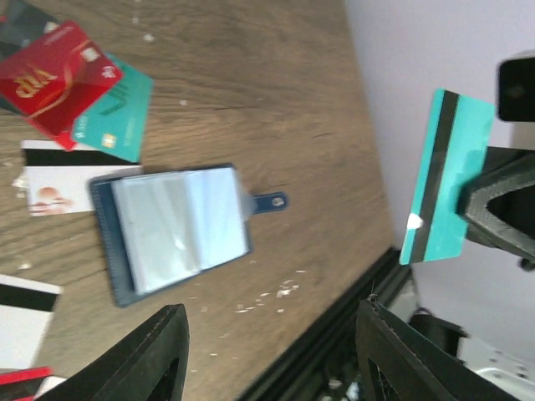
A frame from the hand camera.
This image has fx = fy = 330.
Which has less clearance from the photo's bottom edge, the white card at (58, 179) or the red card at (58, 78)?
The white card

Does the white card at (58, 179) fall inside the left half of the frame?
Yes

